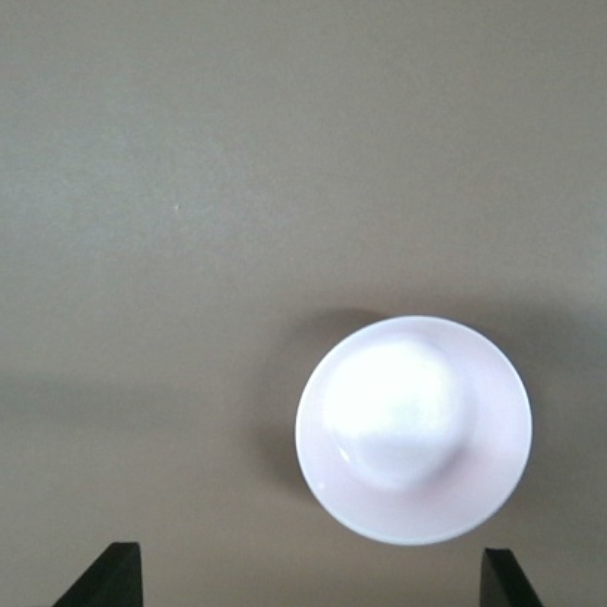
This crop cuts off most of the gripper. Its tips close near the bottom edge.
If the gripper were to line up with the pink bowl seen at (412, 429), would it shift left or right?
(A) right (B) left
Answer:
(A) right
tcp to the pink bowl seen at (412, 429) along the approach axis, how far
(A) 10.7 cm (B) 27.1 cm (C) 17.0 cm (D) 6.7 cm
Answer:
(C) 17.0 cm
